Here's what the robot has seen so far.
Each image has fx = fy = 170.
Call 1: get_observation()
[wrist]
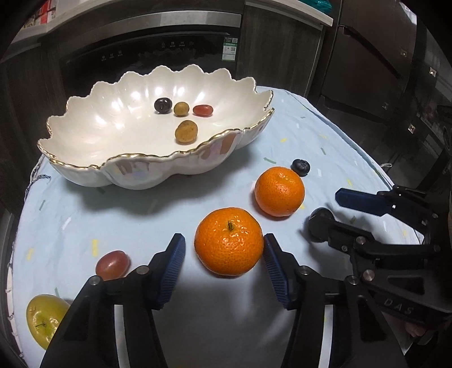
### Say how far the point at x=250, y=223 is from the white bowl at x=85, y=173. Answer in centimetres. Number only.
11.6

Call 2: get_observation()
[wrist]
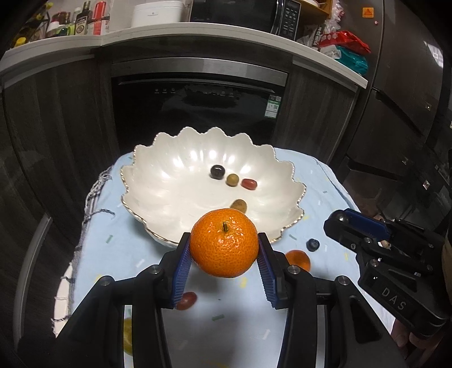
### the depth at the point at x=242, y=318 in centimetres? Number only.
16.5

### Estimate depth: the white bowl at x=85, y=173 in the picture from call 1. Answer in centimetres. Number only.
8.8

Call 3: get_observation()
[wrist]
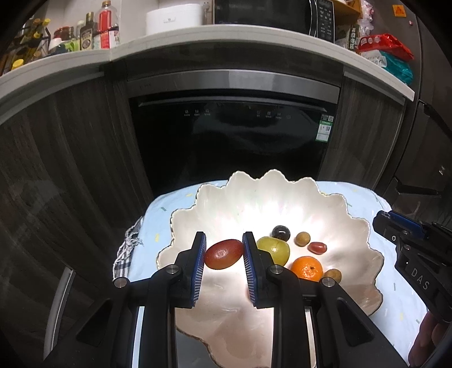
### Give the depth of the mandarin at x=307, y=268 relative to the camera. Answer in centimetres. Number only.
17.7

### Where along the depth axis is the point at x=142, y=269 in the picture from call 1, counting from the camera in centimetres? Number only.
7.5

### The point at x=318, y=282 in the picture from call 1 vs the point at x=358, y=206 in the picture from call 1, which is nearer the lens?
point at x=318, y=282 in the picture from call 1

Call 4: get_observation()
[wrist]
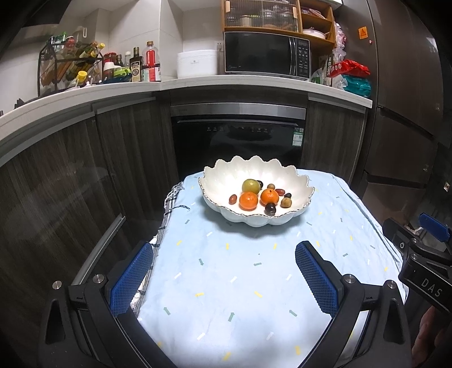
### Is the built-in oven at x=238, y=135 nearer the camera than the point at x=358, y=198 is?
no

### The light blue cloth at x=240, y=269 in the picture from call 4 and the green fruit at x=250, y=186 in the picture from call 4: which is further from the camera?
green fruit

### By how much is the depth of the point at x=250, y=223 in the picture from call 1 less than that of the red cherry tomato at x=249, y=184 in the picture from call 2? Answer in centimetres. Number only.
21.2

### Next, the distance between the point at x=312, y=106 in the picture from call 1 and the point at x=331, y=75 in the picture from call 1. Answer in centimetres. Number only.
32.2

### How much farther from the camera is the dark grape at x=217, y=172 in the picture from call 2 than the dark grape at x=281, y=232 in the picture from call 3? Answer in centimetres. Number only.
8.4

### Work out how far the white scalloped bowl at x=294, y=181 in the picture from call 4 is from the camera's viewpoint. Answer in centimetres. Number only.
45.8

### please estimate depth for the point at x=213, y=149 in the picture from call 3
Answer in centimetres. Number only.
49.1

